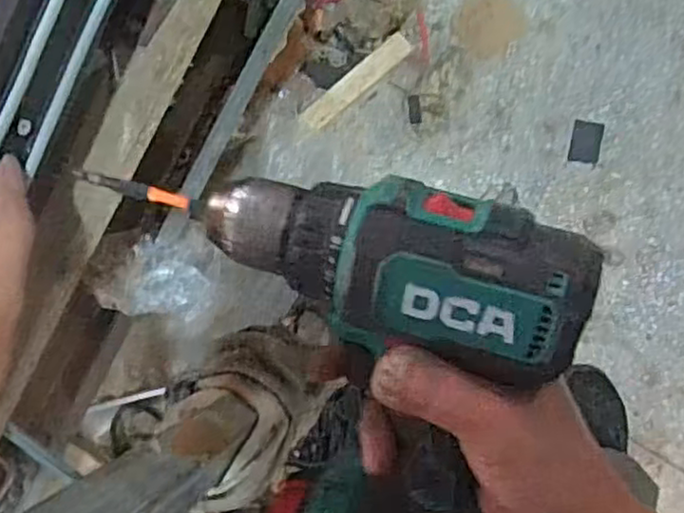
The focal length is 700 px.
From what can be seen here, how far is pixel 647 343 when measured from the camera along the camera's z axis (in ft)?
3.800

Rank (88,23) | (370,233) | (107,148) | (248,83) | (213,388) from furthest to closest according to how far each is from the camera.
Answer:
(248,83)
(213,388)
(107,148)
(88,23)
(370,233)

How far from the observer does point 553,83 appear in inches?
46.94

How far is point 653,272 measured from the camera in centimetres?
115.6

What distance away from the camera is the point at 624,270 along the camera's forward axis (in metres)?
1.161

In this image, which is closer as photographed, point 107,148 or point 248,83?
point 107,148

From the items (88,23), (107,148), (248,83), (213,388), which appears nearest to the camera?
(88,23)

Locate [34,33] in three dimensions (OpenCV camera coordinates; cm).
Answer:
(-13.0, -9.4, 30.1)

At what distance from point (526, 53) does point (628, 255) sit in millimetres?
383

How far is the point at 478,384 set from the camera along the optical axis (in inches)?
10.86

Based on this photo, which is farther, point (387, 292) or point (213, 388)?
point (213, 388)

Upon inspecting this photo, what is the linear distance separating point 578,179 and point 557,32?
0.825ft

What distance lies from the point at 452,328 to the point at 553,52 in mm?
1046

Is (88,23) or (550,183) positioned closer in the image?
(88,23)

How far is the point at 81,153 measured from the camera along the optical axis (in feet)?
1.395

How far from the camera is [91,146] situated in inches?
16.75

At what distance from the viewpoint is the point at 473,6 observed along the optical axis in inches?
47.27

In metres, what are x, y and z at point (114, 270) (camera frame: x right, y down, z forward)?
(-0.242, 0.015, 0.755)

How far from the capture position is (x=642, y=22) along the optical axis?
116.3 cm

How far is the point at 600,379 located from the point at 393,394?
1.017m

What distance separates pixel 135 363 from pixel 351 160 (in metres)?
0.520

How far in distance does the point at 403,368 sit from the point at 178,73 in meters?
0.247

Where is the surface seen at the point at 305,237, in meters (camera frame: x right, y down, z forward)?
(-0.014, -0.007, 0.277)
